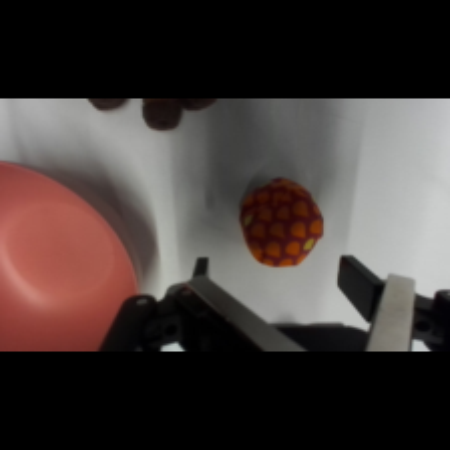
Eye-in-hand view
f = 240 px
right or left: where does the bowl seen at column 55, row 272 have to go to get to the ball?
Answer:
right
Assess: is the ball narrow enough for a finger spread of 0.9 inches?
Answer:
no
